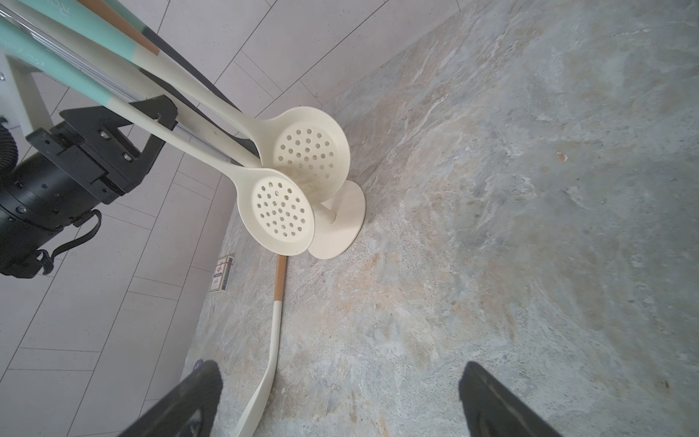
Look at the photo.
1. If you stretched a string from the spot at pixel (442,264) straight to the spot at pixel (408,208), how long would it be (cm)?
9.0 centimeters
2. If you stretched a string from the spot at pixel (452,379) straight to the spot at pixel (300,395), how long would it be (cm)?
22.5 centimeters
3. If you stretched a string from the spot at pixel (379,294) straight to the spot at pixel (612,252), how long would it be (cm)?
22.2 centimeters
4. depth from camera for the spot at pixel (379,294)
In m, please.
0.329 meters
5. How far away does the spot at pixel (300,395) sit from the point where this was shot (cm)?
36.0 centimeters
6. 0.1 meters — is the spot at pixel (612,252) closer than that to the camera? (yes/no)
no
